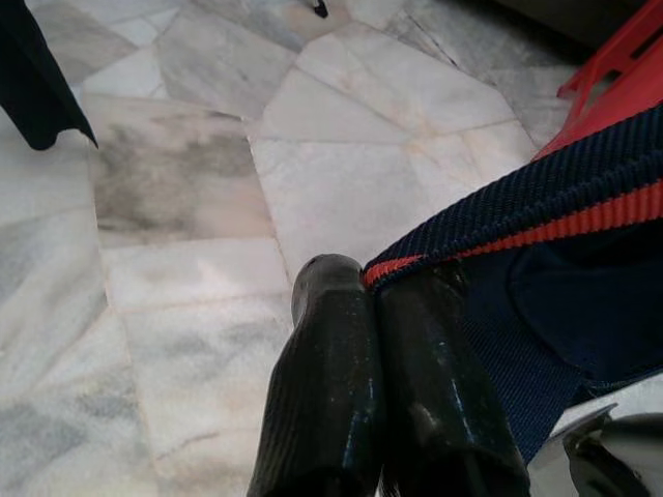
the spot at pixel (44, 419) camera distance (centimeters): 61.9
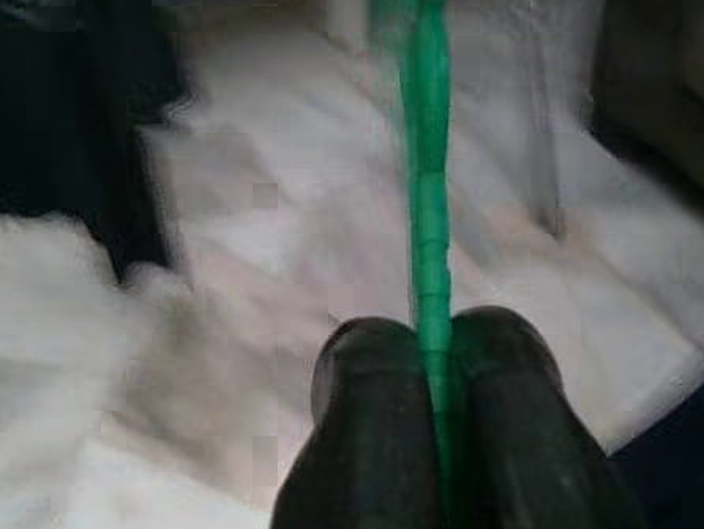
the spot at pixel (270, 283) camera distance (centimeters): 98.4
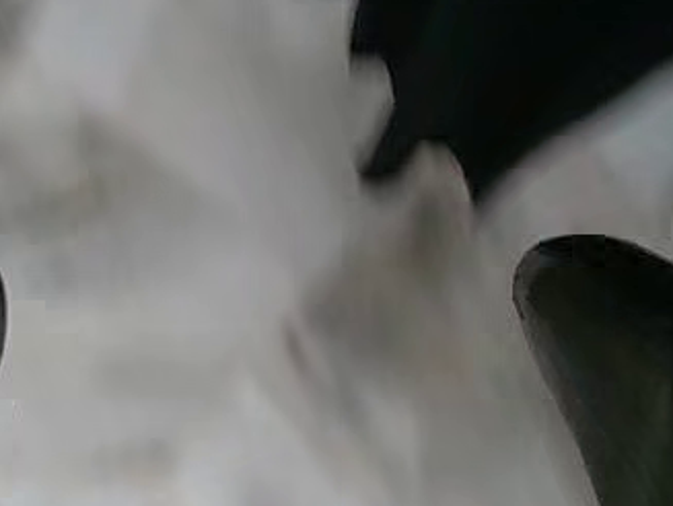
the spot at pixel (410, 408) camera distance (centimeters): 66.8
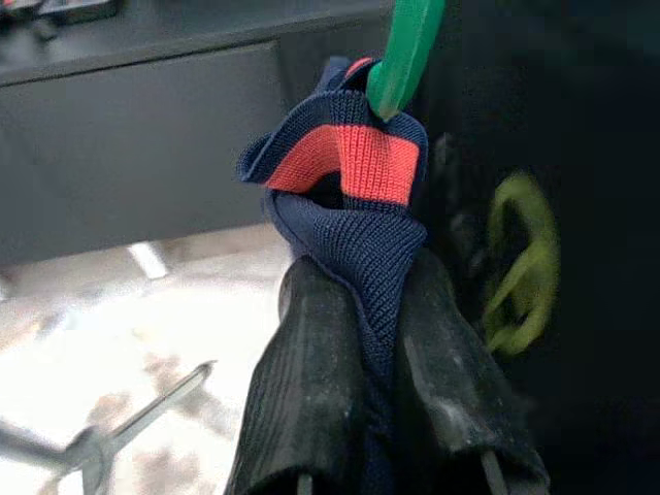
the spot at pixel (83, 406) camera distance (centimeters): 80.9
